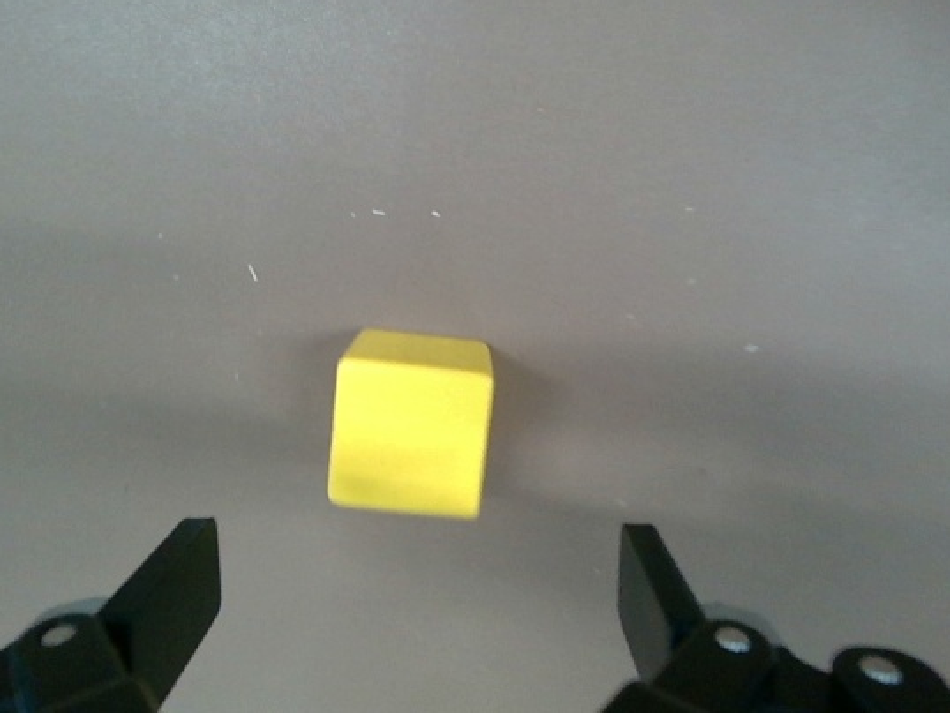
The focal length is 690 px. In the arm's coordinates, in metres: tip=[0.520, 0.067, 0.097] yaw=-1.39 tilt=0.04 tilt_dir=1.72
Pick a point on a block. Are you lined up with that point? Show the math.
Block: at (410, 422)
Spot straight below the gripper: (442, 453)
Error right in the picture ≈ -0.010 m
Error up in the picture ≈ 0.010 m
Picture right, in the arm's axes = (cos(yaw), sin(yaw)) = (cos(-1.39), sin(-1.39)) = (0.180, -0.984)
Picture up, in the arm's axes = (-sin(yaw), cos(yaw)) = (0.984, 0.180)
Move = error right × picture right + error up × picture up = -0.010 × (0.180, -0.984) + 0.010 × (0.984, 0.180) = (0.008, 0.012) m
New position = tip + move = (0.520, 0.067) + (0.008, 0.012) = (0.528, 0.079) m
Distance to move = √(0.008² + 0.012²) = 0.014 m
Lined up (within 0.02 m)? 0.014 < 0.02, so yes
